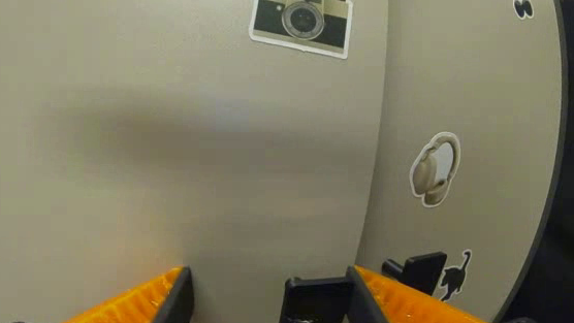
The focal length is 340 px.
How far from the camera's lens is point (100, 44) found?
0.401ft

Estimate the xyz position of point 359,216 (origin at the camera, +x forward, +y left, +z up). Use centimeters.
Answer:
(18.0, -4.1, -3.5)

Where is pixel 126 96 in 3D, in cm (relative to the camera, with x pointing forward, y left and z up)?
(13.1, 7.1, 3.2)

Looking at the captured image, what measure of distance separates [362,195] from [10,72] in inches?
7.74

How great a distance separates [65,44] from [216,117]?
83 millimetres

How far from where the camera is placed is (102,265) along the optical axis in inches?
5.55

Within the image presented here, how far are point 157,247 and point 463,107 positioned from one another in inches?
8.14

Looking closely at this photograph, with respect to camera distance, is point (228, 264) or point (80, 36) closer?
point (80, 36)

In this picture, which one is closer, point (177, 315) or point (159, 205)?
point (177, 315)

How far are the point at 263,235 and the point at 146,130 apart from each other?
3.23 inches

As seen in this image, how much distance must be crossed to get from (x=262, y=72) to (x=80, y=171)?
0.332 feet

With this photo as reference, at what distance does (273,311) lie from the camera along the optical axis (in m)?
0.175

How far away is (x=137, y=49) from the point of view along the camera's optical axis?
12.8 cm

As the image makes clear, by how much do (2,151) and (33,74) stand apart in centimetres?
4.5

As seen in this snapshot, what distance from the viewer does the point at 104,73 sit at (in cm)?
12.6

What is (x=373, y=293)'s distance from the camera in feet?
0.437

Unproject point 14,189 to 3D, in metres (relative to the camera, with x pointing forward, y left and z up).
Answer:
(0.121, 0.131, -0.020)

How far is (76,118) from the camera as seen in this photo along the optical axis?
125 millimetres

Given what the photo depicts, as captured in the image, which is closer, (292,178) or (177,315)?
(177,315)

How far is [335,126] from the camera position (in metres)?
0.166

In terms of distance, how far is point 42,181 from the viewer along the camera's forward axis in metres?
0.125
